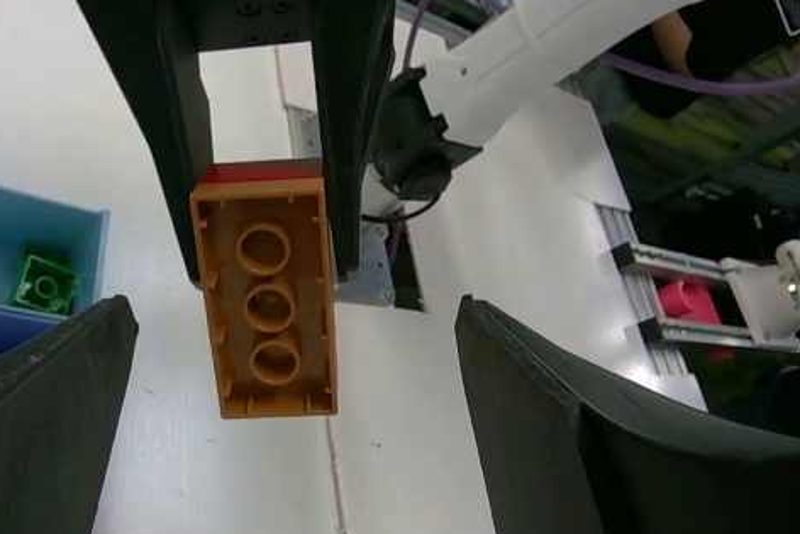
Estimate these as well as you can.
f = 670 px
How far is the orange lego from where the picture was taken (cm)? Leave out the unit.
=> 16.1
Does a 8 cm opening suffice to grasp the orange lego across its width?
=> Yes.
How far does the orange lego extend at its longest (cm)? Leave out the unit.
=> 6.7
